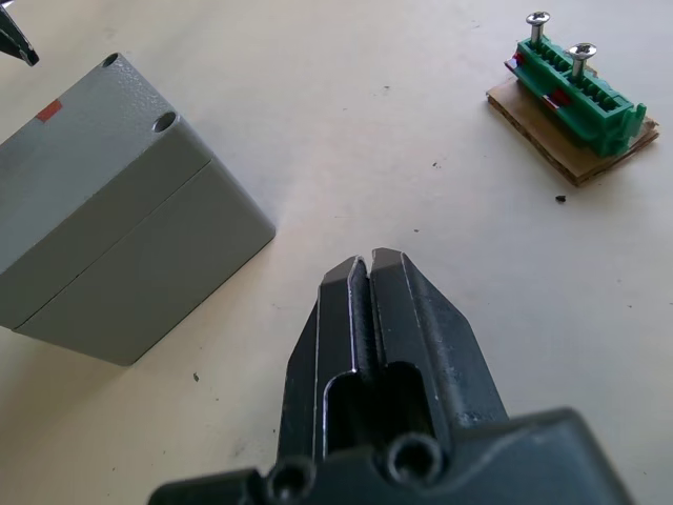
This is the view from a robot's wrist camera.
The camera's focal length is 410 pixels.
In three-dimensional space, how far apart are the surface at column 583, row 374 and the surface at column 337, row 226 in centimeters? Answer: 8.1
In three-dimensional space, how far apart are the surface at column 328, row 297 and the surface at column 525, row 156 in centimeters? Answer: 8.5
In three-dimensional space, how far apart are the surface at column 569, row 263 and the surface at column 344, row 263 in centimeters? Answer: 5.8
Relative to the camera, is the surface at column 583, row 374 nearer than the surface at column 337, row 226? Answer: Yep
